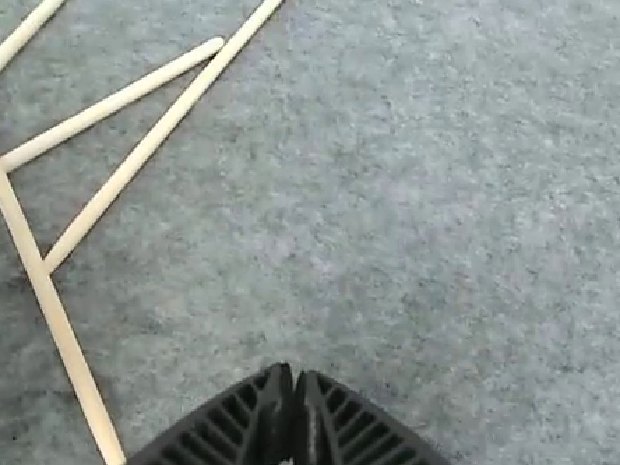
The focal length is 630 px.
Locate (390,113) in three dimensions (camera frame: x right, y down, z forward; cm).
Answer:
(3.4, -4.9, 26.5)

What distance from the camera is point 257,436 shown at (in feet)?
0.381

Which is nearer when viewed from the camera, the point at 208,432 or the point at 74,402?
the point at 208,432

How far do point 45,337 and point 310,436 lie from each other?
11.2 cm

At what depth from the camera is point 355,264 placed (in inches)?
8.80

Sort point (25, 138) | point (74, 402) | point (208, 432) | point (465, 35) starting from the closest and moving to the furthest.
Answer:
point (208, 432)
point (74, 402)
point (25, 138)
point (465, 35)

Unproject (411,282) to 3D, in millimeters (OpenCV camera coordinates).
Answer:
(36, 18, 222)

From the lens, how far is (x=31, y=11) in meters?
0.271

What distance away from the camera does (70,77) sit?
254 mm

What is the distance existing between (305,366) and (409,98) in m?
0.130

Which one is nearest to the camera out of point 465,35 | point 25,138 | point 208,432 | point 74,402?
point 208,432

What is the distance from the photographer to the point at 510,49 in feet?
0.968

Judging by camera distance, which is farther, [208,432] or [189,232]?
[189,232]

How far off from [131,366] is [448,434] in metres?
0.101

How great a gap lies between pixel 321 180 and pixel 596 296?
0.365 ft

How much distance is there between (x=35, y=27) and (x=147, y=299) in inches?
5.16

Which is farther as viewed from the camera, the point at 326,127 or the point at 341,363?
the point at 326,127

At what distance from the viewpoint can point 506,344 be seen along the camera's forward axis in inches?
8.40

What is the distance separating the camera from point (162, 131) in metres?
0.243

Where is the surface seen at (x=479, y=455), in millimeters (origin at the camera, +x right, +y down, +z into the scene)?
(53, 70, 191)

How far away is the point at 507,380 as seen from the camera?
0.206 metres

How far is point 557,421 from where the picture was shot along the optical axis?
20.0 centimetres

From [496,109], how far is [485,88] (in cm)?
1.2
